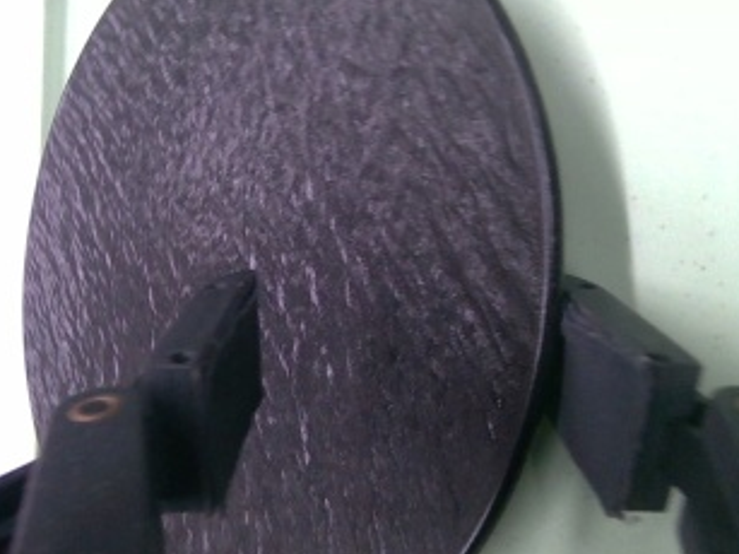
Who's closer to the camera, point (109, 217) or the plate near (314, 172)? plate near (314, 172)
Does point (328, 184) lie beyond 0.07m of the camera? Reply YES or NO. YES
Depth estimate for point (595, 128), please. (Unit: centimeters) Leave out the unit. 10.7
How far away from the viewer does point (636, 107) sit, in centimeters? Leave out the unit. 10.3
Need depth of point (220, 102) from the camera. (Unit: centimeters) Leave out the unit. 15.5
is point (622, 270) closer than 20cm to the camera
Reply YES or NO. YES
